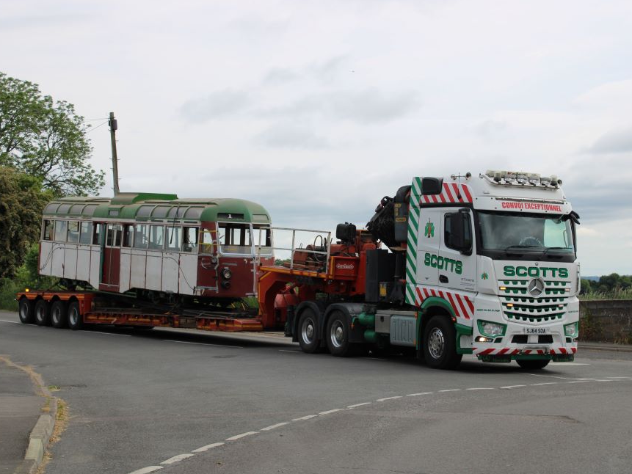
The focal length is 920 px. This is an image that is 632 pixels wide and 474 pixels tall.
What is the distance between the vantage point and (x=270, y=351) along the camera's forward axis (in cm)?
2234

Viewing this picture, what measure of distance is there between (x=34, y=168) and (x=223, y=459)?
55.4 meters

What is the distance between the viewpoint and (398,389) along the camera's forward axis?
14433 millimetres

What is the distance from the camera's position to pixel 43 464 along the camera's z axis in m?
8.94

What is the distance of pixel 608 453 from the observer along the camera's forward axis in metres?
9.13

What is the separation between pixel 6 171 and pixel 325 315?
33811mm

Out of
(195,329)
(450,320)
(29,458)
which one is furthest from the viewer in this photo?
(195,329)

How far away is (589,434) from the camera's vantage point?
10.3m

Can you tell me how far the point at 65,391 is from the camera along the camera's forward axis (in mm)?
14803

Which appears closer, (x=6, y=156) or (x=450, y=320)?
(x=450, y=320)

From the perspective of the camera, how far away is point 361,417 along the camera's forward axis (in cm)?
1150

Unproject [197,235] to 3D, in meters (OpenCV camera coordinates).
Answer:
(-3.21, -0.03, 24.86)

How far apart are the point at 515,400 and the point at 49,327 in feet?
68.9

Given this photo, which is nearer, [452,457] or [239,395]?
[452,457]

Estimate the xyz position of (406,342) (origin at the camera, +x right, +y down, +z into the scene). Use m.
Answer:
(1.84, 2.15, 18.78)

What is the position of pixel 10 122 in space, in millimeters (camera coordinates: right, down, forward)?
(-20214, -7604, 60476)

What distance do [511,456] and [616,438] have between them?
1.69m

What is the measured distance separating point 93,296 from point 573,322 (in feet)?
54.7

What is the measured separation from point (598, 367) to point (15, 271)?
36945 millimetres

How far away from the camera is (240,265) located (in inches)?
968

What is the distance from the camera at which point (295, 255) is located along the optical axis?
874 inches

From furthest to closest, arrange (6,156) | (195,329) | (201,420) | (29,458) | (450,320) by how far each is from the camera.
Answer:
1. (6,156)
2. (195,329)
3. (450,320)
4. (201,420)
5. (29,458)

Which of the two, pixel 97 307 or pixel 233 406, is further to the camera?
pixel 97 307
